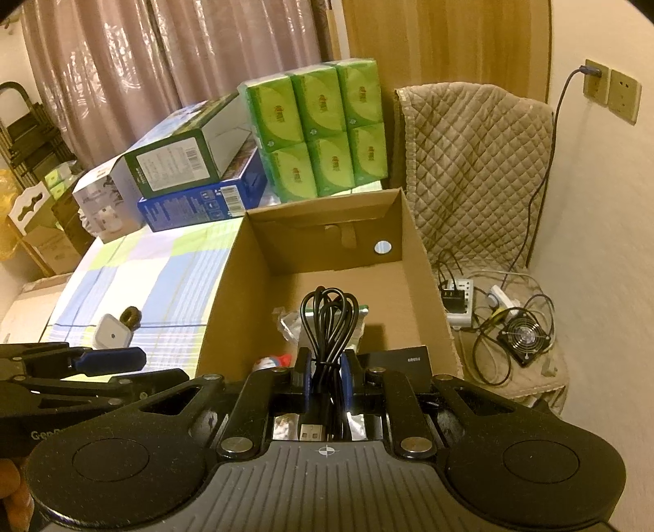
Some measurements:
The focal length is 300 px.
Compute the depth of the spot at (540, 377) in camera coordinates. In centimetres, please. No need to be exact. Tell me briefly.

About 58 cm.

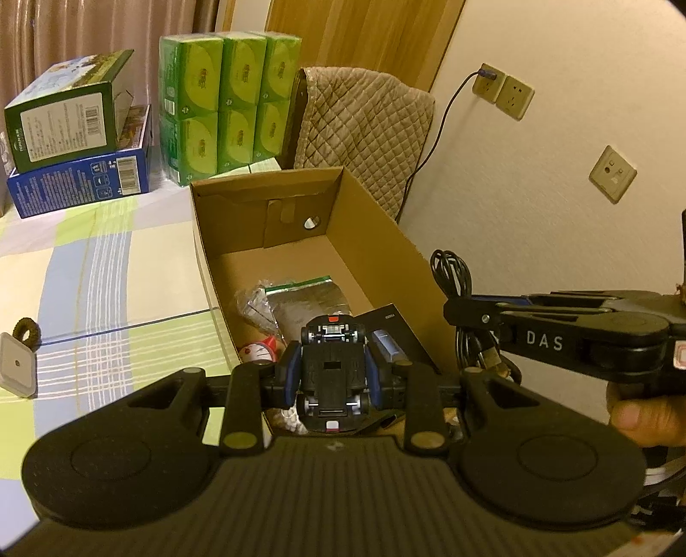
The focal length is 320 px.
Compute the depth of the spot at (179, 358) in camera coordinates. In centimetres, please. No need to be exact. Tell me briefly.

About 33 cm.

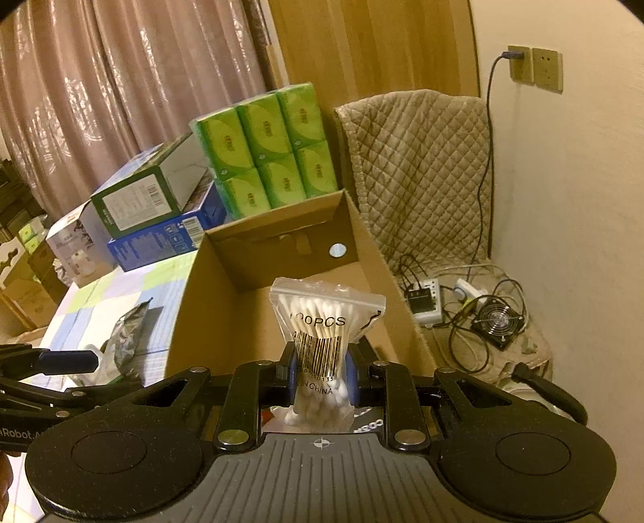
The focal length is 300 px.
Compute the depth of the spot at (112, 68) in camera coordinates. In centimetres, please. No need to be exact. Tell me briefly.

About 97 cm.

